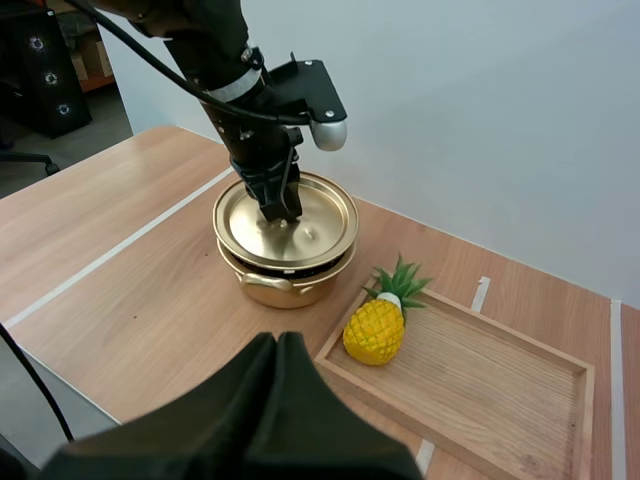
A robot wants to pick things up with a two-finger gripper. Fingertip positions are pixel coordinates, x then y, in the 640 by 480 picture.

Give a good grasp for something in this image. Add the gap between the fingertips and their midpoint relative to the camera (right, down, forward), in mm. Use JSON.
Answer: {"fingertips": [[363, 278], [425, 315]], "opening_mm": 81, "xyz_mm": [79, 60, 439]}

